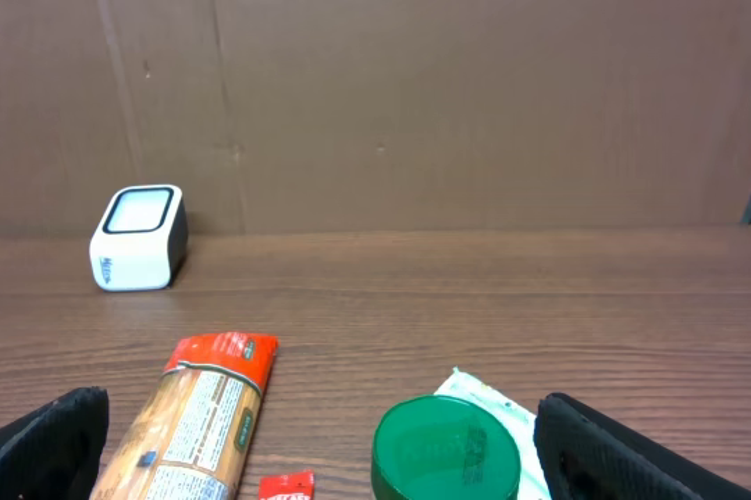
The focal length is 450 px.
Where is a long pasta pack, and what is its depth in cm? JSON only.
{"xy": [178, 460], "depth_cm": 26.1}
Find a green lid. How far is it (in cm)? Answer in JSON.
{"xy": [444, 449], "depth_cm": 19.7}
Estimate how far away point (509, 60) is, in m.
0.53
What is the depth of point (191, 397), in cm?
30.4
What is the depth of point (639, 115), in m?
0.55
